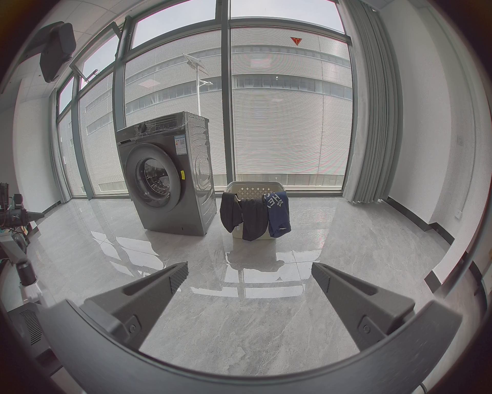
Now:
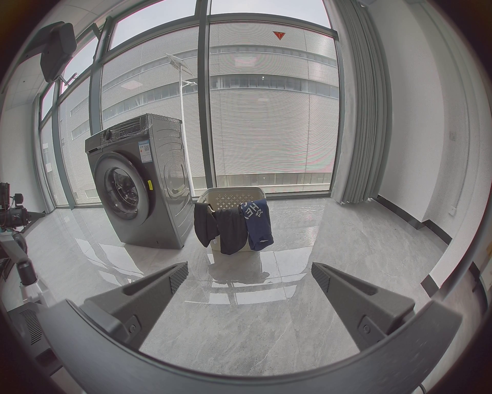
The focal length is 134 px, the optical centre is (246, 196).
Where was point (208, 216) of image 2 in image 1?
[235, 204]
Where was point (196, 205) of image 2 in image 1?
[224, 194]
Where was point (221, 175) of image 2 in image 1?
[237, 174]
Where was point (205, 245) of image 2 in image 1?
[229, 231]
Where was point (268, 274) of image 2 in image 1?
[283, 262]
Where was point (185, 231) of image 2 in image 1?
[208, 220]
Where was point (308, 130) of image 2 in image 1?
[322, 130]
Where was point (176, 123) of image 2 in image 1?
[203, 121]
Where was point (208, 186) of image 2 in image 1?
[229, 181]
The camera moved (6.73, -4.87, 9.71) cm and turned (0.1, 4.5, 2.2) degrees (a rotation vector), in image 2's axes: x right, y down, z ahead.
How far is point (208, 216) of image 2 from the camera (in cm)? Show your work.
In image 1: (235, 204)
Lens distortion: small
Without the rotation = (235, 204) rotated by (-0.1, -4.5, -2.2) degrees = (225, 205)
Disparity in x = 225 − 208 = 17 px
Pixels from centre = 225 − 246 = -21 px
Depth = (focal length × move right − pixels from centre × move ahead) / disparity = (134 × 6.73 − (-21) × 9.71) / 17 = (901.82 − (-203.91)) / 17 = 1105.73 / 17 = 65.0 cm
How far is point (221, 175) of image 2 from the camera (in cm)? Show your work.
In image 1: (237, 174)
Lens distortion: small
Without the rotation = (237, 174) rotated by (-0.1, -4.5, -2.2) degrees = (226, 175)
Disparity in x = 226 − 221 = 5 px, too small to triangulate
Depth ≈ 143.9 cm
